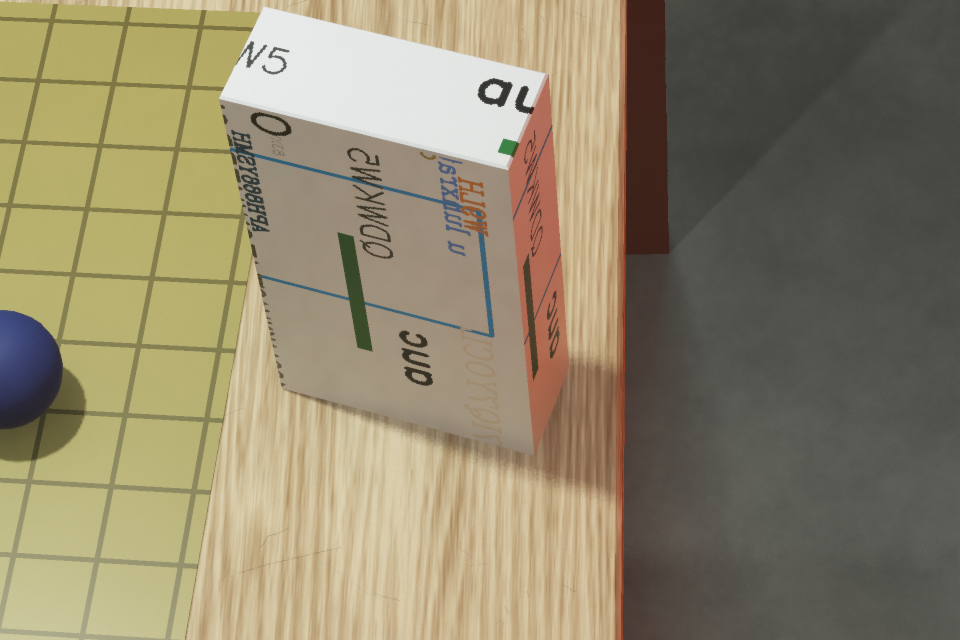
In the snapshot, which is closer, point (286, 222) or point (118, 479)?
point (286, 222)

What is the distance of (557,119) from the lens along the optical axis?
1.096 m

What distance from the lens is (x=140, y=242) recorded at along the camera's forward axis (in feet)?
3.531

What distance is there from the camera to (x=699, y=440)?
69.69 inches

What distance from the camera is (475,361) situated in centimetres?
98.0

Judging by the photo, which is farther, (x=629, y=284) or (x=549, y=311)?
(x=629, y=284)

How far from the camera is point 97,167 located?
43.13 inches

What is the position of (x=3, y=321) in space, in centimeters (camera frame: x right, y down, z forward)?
(-15.8, 0.1, 101.5)

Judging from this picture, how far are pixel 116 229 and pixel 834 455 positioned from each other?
30.06 inches

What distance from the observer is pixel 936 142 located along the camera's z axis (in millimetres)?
1877

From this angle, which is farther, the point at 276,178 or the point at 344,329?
the point at 344,329

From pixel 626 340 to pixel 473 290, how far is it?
87.0 cm

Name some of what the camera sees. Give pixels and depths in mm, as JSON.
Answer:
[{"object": "box", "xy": [402, 226], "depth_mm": 929}]

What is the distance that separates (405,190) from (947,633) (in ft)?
2.807

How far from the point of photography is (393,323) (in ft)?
3.210

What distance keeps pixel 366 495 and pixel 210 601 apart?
0.063 m

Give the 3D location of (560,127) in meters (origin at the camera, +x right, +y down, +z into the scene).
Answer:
(0.029, -0.069, 1.094)

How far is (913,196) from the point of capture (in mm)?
1855
